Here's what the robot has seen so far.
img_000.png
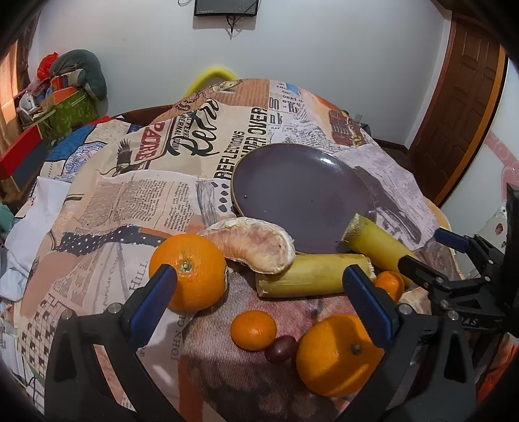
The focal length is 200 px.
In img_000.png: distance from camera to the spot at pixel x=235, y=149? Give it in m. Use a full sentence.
In camera coordinates, the spot at pixel x=235, y=149 has a depth of 0.320 metres.
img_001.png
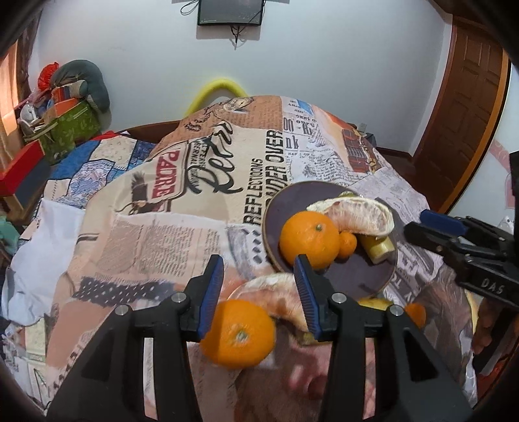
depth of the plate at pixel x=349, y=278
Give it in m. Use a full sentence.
The plate at pixel x=349, y=278 is at a depth of 0.215 metres.
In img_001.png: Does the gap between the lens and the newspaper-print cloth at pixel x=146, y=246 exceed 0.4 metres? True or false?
False
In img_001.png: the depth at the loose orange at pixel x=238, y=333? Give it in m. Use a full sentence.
Along the camera's viewing axis, the loose orange at pixel x=238, y=333 is 0.125 metres out.
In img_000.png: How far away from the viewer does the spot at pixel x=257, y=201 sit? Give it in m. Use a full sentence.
The camera sees the spot at pixel x=257, y=201 at a depth of 0.236 metres.
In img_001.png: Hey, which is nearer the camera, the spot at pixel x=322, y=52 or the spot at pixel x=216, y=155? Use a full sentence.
Out of the spot at pixel x=322, y=52 and the spot at pixel x=216, y=155, closest to the camera is the spot at pixel x=216, y=155.
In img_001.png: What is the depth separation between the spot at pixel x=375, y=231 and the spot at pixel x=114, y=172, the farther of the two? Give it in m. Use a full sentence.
The offset in depth of the spot at pixel x=114, y=172 relative to the spot at pixel x=375, y=231 is 0.380 metres.
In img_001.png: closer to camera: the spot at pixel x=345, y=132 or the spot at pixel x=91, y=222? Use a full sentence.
Checking the spot at pixel x=345, y=132 against the spot at pixel x=91, y=222, the one with less depth is the spot at pixel x=91, y=222.
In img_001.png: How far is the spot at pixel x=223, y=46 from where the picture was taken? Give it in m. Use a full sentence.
The range from the camera to the spot at pixel x=223, y=46 is 0.965 metres.
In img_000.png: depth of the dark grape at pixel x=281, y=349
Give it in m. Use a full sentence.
The dark grape at pixel x=281, y=349 has a depth from the camera of 0.117 metres.
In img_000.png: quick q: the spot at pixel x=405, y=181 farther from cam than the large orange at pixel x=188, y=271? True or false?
True
